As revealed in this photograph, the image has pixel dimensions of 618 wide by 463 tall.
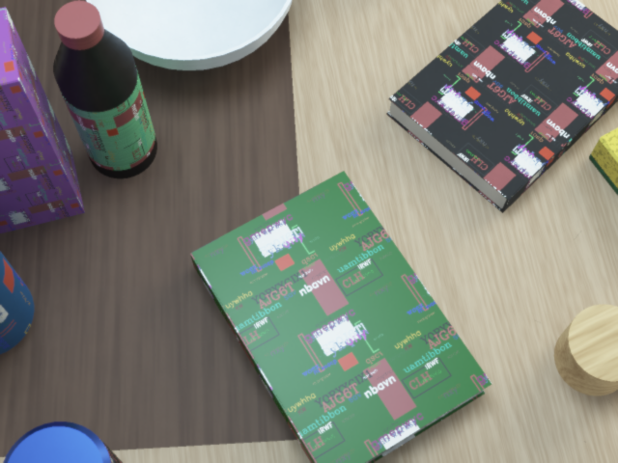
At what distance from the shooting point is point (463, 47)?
0.79 meters

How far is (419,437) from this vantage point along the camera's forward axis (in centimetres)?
68.6

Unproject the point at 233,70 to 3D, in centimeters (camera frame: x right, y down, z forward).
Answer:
(-6.5, -13.7, 81.1)

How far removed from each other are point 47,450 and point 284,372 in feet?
0.60

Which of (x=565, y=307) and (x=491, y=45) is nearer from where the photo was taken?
(x=565, y=307)

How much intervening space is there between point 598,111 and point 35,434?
49.8 cm

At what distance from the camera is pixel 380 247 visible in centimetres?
71.6

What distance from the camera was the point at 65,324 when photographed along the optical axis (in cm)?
71.8

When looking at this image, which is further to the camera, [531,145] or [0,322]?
[531,145]

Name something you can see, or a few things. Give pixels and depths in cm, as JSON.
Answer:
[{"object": "book", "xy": [338, 325], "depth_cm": 69.1}]

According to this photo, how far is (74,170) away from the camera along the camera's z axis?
763mm

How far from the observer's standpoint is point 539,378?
705 mm

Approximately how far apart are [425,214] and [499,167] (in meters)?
0.07

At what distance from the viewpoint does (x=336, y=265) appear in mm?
710

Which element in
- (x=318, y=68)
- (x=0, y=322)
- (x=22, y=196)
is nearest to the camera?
(x=0, y=322)

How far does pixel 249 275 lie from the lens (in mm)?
706

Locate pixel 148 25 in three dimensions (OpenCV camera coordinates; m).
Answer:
(-0.139, -0.179, 0.823)

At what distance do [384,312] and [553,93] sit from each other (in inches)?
9.42
